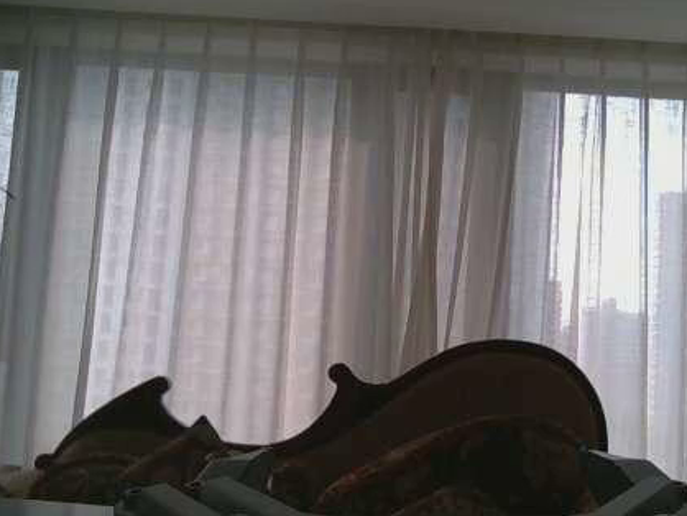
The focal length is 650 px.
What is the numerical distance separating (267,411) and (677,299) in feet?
5.498

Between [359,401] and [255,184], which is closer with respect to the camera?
[359,401]

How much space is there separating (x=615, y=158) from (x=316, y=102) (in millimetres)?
1239

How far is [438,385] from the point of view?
6.086 ft

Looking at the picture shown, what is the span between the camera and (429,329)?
97.66 inches

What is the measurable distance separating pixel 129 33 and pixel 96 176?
61.4 centimetres

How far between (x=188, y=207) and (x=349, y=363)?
904 millimetres

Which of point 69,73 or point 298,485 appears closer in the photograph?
point 298,485

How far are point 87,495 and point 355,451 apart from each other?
704 millimetres

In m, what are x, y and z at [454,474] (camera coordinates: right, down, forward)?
(0.277, 0.541, 1.555)

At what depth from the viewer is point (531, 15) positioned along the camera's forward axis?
2.356 metres

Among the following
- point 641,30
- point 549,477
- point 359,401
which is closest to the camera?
point 549,477

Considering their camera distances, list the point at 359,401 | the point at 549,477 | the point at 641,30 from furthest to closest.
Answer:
1. the point at 641,30
2. the point at 359,401
3. the point at 549,477

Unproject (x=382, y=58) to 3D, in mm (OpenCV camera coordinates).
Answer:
(163, -814, 2705)

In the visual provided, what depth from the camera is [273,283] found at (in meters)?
2.592

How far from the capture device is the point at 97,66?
280.8 cm

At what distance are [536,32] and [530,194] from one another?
0.618m

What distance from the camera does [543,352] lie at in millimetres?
1857

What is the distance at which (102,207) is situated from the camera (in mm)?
2703

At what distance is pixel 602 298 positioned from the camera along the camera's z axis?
2.477 metres

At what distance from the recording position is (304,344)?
2538mm

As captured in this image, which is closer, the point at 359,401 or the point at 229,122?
the point at 359,401

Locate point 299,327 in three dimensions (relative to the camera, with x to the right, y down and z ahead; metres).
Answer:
(-0.168, 0.278, 2.551)
